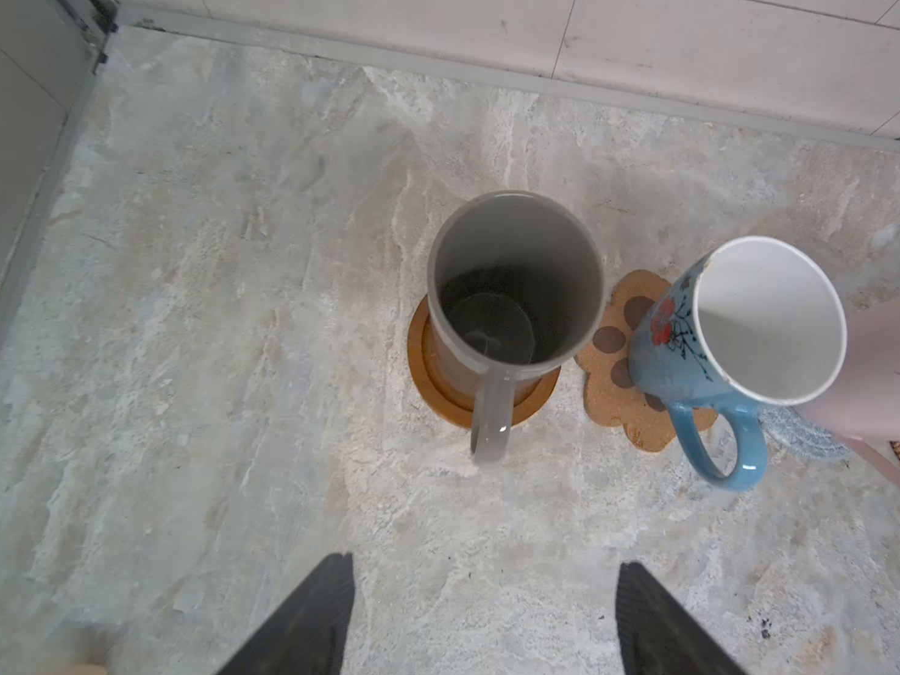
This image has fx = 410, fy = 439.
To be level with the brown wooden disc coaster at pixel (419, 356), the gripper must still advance 181 mm.
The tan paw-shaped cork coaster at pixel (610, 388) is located 220 mm from the end effector's fingertips.
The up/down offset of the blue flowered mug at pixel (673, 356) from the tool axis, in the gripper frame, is 26 mm down.
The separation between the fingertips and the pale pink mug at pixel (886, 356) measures 269 mm.
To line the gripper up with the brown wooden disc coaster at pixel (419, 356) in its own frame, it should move 48 mm to the left and 53 mm down.
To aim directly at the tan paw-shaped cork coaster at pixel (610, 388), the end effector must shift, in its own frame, down.
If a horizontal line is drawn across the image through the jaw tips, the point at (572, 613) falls below it.
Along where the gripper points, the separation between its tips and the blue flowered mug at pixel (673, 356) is 134 mm.
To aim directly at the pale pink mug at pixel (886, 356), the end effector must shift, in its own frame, down.
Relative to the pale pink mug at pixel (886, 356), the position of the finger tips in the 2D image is lower.
